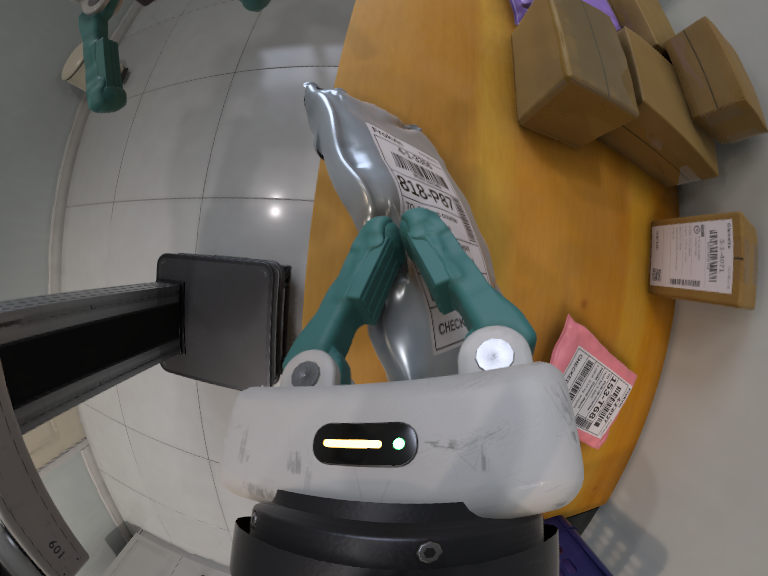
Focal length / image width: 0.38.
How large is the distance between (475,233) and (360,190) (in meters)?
0.100

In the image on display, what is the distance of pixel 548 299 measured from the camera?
0.270 meters

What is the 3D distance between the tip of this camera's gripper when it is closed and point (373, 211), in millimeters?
17

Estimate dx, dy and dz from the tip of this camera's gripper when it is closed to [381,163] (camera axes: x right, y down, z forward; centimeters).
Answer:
(-0.9, -3.9, 1.7)

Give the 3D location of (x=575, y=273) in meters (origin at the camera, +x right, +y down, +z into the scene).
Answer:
(0.210, -0.016, 0.269)

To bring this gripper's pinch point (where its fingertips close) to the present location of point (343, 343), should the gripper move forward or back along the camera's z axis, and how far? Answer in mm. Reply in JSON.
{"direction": "back", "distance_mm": 29}

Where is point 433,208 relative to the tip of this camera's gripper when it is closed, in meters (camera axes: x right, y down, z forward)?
(0.019, -0.020, 0.032)

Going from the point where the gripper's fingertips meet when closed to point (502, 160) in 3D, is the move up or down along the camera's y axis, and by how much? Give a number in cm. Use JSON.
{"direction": "up", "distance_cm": 10.5}

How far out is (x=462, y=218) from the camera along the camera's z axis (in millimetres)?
182

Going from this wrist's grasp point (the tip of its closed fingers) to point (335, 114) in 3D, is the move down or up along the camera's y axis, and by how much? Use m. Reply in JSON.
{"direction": "up", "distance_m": 0.072}

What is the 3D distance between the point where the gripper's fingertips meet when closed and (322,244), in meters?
0.152

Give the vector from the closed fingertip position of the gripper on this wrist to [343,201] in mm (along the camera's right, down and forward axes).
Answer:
(-28, -19, 16)

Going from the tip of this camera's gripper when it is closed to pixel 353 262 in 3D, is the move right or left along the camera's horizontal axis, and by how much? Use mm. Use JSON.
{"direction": "left", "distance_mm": 19}

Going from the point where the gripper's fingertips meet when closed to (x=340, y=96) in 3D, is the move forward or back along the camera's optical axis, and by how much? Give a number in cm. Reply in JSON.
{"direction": "forward", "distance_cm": 3.3}

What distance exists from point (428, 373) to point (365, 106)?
17.3 centimetres

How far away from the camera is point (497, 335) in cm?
6.6

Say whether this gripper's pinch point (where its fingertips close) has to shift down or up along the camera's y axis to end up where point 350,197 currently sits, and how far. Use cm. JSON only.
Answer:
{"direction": "up", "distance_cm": 1.8}

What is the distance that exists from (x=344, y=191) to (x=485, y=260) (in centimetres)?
10.8

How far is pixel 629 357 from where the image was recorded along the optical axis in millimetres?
282

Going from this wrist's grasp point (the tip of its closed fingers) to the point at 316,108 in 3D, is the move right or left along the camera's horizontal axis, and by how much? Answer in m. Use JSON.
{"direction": "left", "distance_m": 0.048}
